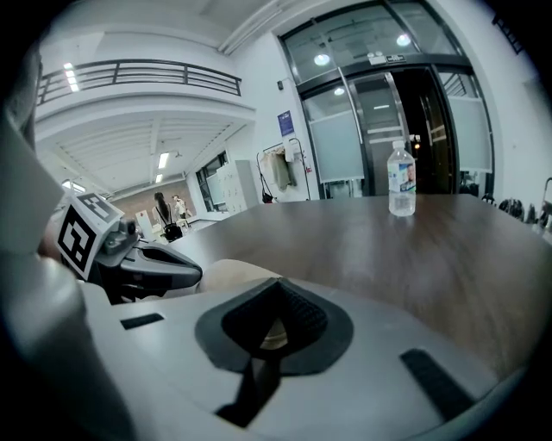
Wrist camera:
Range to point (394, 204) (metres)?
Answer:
0.296
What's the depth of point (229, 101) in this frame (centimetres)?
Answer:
193.4
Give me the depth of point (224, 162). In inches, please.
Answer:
176.3
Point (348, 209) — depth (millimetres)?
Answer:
420
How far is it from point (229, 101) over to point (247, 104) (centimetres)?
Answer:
47.6
